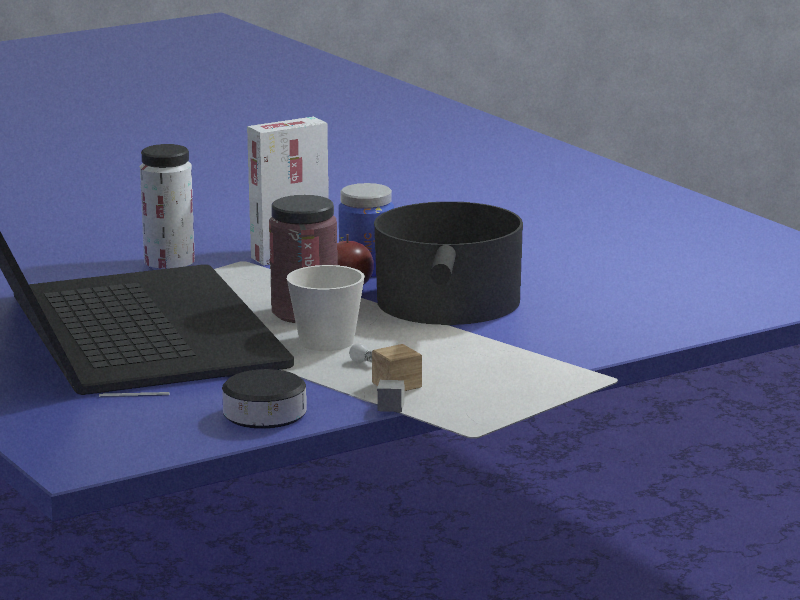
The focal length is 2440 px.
lens-to-laptop at (145, 327) distance (meters) = 2.70
proximity winner point (232, 359) vs point (1, 222) = point (232, 359)
depth reading for the box at (283, 171) (meters) = 2.93
real distance point (49, 413) to the jar at (167, 206) (meters) = 0.47
depth to the cup at (326, 305) (meters) = 2.63
the jar at (167, 206) distance to camera (meters) = 2.90
measured depth of point (732, 557) (meters) = 3.61
camera depth of point (49, 413) (meters) = 2.50
